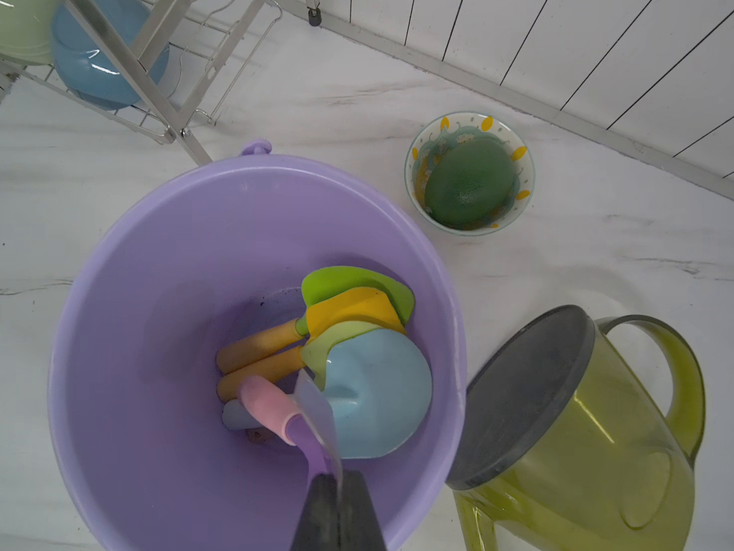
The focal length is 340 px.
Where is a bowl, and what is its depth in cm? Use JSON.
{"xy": [452, 130], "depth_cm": 33.1}
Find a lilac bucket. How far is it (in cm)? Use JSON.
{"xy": [189, 500], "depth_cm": 19.6}
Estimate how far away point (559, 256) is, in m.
0.358
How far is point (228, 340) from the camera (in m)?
0.330
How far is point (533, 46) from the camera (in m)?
0.363
